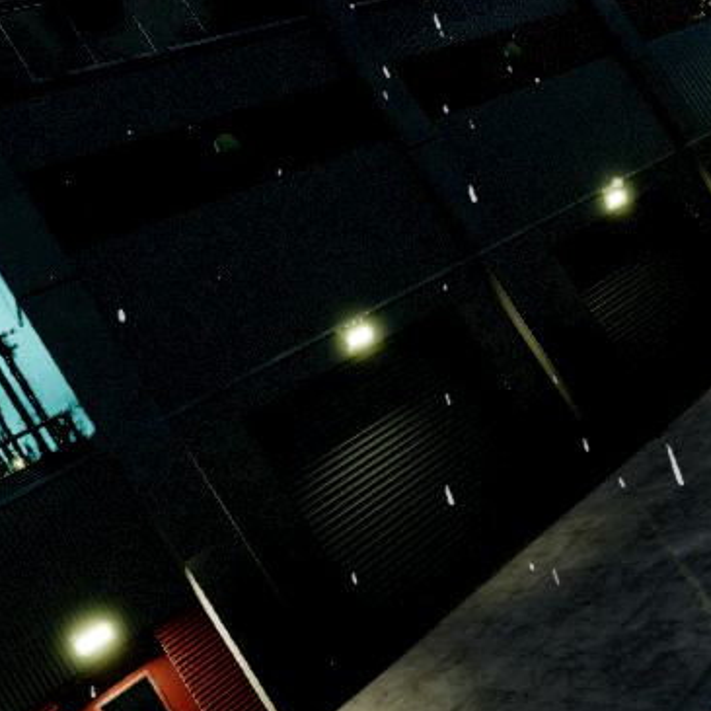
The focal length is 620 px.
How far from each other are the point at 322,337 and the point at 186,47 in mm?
6076

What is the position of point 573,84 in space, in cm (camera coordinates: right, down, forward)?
(509, -626, 1673)

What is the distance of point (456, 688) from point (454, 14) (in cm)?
1452

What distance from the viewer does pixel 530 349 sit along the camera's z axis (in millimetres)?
12827

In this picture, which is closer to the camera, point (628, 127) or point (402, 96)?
point (402, 96)

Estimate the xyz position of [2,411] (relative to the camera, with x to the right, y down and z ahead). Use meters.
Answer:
(-12.65, 2.05, 21.14)

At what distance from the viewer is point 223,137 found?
37.8 feet

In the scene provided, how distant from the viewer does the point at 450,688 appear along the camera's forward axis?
7.04 m

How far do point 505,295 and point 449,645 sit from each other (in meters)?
7.00

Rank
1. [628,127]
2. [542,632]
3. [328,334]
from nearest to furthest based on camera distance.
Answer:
1. [542,632]
2. [328,334]
3. [628,127]

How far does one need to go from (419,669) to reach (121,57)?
11311 millimetres

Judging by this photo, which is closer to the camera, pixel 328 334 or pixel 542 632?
pixel 542 632

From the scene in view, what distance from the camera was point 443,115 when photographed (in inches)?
566

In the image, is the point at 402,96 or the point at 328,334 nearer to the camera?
the point at 328,334

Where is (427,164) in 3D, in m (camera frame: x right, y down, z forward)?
(1.34, -3.64, 13.30)

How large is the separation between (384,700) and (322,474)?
372 cm

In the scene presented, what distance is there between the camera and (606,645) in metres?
6.16

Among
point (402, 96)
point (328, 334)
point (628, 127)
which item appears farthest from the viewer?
point (628, 127)

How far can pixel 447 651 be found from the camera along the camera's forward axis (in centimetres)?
816

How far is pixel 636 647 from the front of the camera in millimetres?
5855

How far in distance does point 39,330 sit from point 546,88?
1294 centimetres

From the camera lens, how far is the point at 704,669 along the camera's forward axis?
16.5 ft

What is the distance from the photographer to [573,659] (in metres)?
6.23
